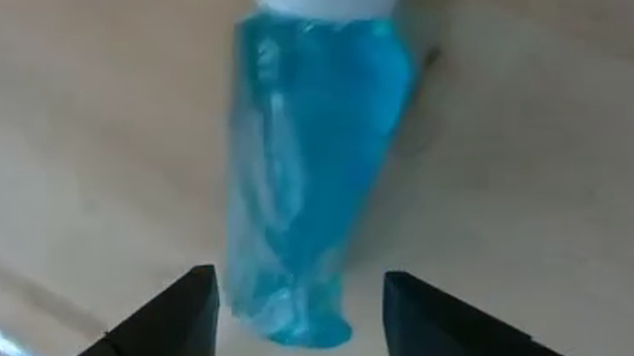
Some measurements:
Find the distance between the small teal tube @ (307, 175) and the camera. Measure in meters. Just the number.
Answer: 0.097
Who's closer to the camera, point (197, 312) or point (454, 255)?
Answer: point (197, 312)
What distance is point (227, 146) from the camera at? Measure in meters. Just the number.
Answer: 0.124
